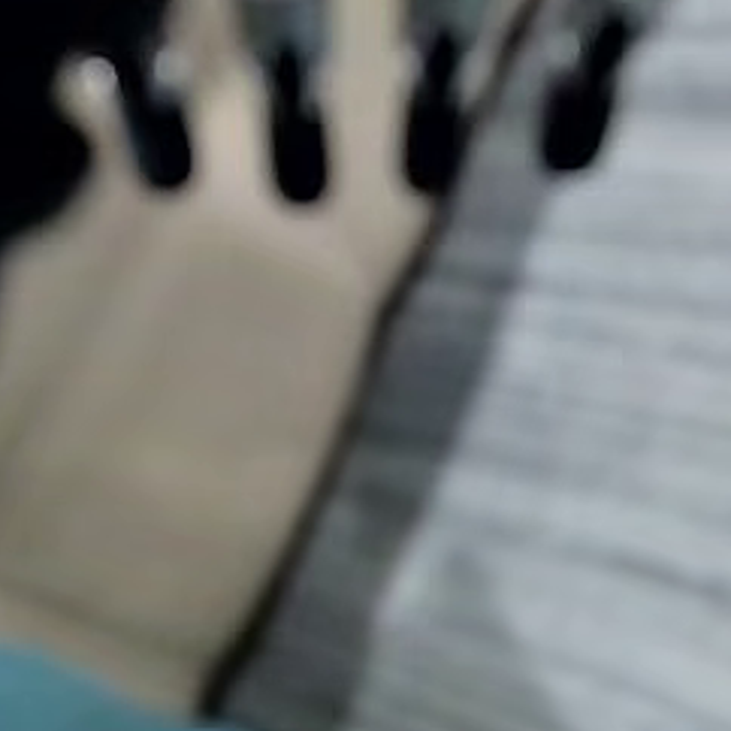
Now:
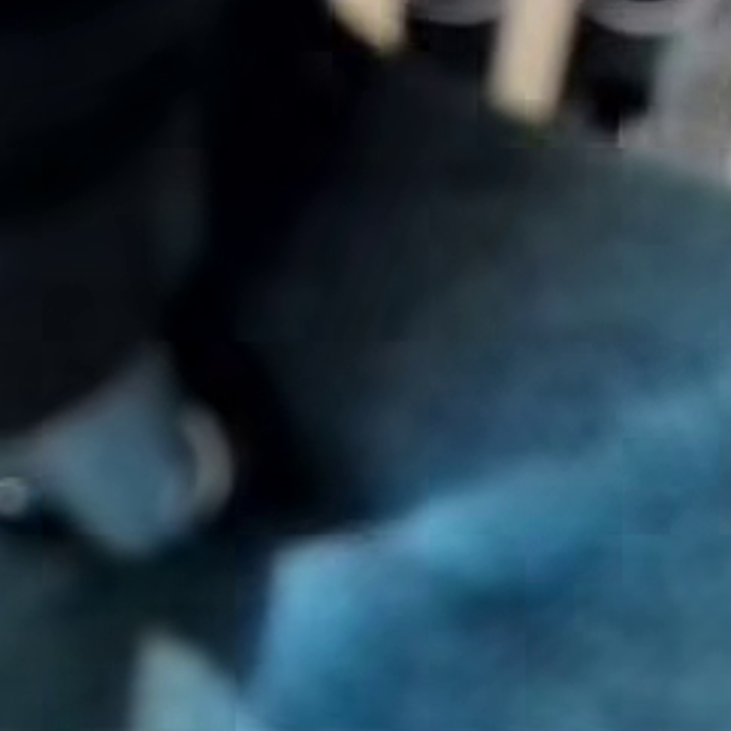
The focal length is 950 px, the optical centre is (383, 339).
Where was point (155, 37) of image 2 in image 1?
on the gripper
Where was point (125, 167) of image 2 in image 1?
on the gripper
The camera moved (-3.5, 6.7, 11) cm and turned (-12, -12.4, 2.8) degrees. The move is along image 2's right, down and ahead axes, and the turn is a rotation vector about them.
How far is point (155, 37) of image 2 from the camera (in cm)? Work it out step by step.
Same point in image 1: it moves with the camera, so can't triangulate
Depth ≈ 6.2 cm
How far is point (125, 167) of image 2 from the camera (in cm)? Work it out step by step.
Same point in image 1: it moves with the camera, so can't triangulate
Depth ≈ 6.9 cm
